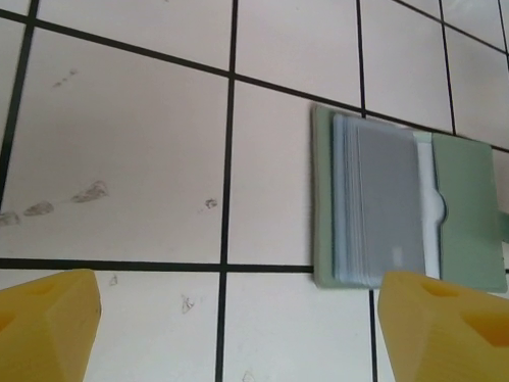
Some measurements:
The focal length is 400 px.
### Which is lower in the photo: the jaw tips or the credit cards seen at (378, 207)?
The jaw tips.

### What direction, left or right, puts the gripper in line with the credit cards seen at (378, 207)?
Right.

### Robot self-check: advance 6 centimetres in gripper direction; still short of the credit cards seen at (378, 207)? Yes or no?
Yes.

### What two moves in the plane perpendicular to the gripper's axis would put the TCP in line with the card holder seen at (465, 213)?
Right by 0.159 metres, down by 0.095 metres.

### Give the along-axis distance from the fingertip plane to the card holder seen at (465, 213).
~0.159 metres.

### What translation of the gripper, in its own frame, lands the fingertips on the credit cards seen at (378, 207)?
Right by 0.086 metres, down by 0.071 metres, forward by 0.132 metres.

